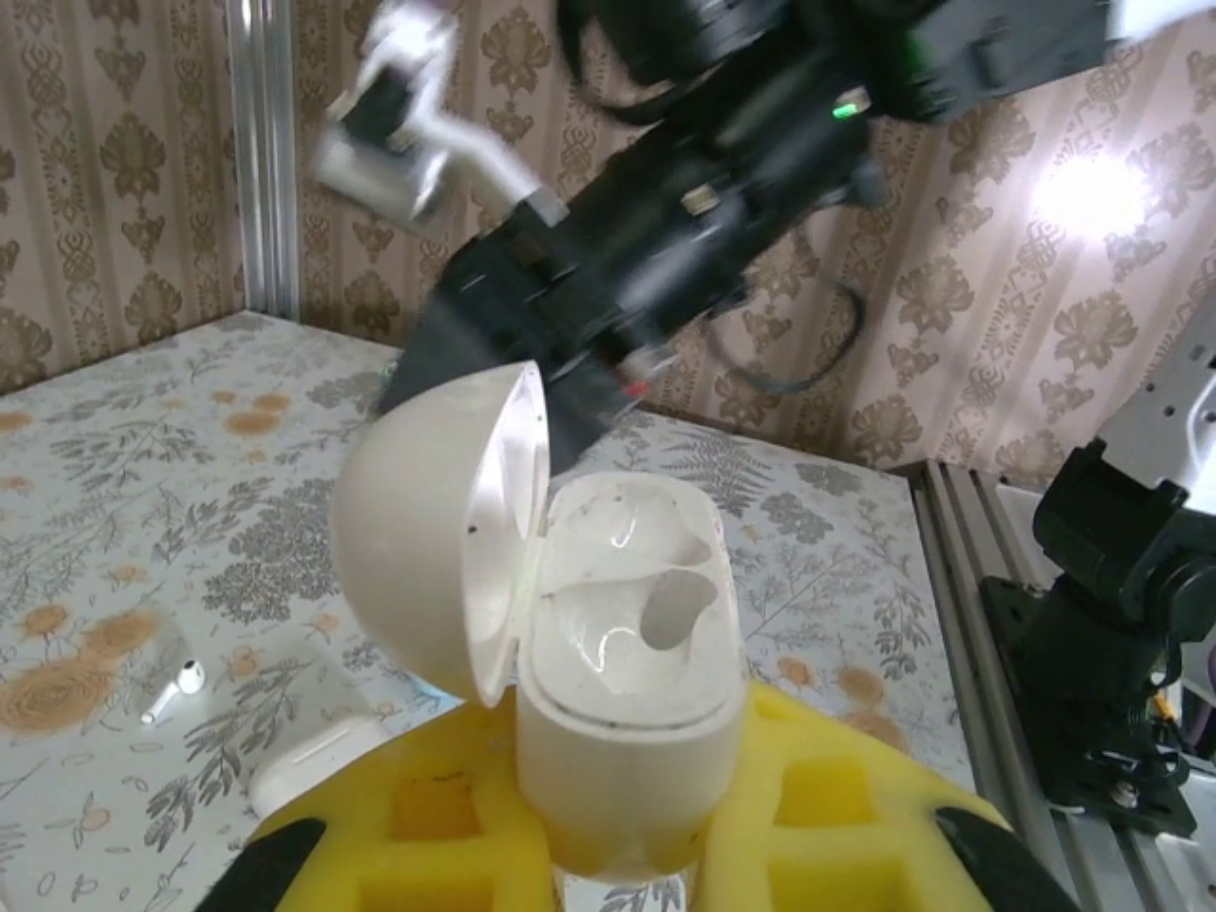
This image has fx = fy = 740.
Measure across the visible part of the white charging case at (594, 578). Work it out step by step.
True size ≈ 3.5 cm
Edge pixels: (459, 695), (698, 490)
Size in pixels = √((698 - 459)² + (695 - 490)²) = 315 px
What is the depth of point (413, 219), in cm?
22.4
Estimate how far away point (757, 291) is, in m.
0.71
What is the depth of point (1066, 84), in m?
0.58
